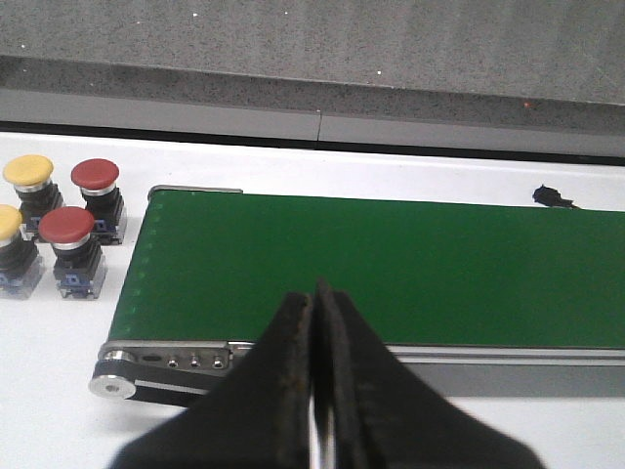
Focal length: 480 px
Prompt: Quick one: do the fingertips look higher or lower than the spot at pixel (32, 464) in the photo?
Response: Higher

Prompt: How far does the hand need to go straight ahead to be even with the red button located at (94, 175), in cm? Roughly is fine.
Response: Roughly 30 cm

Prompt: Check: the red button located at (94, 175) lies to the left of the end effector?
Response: Yes

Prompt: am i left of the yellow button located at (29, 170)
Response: No

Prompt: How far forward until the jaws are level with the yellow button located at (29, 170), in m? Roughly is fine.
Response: Roughly 0.30 m

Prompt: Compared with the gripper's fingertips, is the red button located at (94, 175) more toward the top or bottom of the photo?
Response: Top

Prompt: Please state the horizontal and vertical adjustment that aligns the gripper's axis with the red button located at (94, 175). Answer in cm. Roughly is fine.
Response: 18 cm left / 4 cm down

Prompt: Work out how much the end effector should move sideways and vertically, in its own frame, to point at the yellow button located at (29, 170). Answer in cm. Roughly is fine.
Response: 23 cm left / 4 cm down

